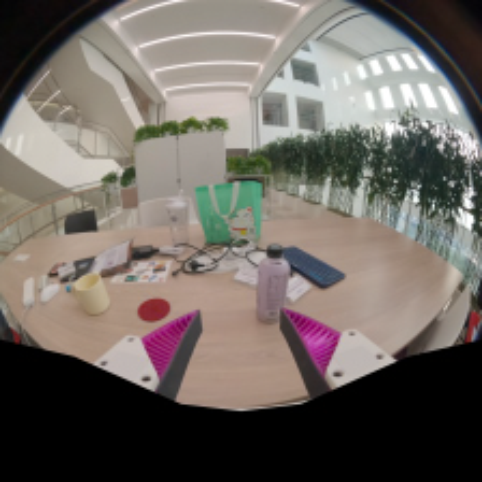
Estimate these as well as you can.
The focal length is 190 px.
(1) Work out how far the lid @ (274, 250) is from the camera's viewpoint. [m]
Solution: The depth is 0.355 meters.
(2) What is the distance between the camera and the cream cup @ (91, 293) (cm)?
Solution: It's about 33.9 centimeters away.
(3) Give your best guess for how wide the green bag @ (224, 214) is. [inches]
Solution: It's about 10.0 inches across.
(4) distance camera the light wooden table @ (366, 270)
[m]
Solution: About 0.563 meters.
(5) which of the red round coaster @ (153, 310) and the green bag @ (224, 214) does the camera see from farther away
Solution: The green bag is further away.
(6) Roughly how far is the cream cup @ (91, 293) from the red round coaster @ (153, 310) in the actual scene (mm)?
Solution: My estimate is 178 millimeters.
